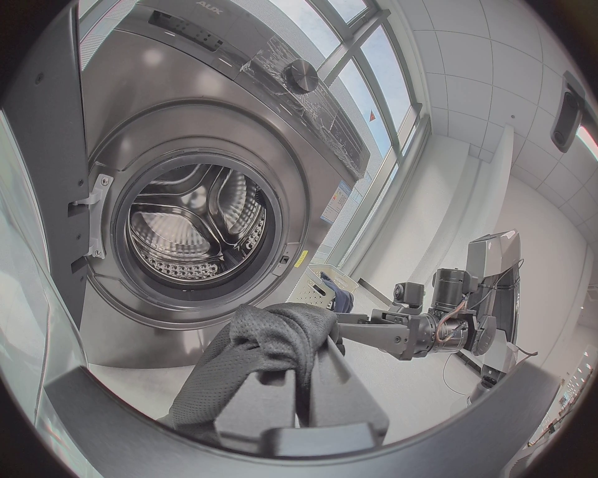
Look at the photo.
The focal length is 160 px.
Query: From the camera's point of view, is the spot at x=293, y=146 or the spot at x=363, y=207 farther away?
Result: the spot at x=363, y=207
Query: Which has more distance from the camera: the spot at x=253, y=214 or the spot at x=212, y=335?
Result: the spot at x=253, y=214
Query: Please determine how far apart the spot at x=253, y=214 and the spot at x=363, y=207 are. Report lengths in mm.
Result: about 1772 mm
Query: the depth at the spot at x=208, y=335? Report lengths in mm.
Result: about 359 mm
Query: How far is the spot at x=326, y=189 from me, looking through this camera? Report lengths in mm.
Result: about 366 mm
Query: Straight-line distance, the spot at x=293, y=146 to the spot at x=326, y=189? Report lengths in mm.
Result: about 135 mm
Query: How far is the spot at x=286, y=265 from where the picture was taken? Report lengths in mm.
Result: about 419 mm
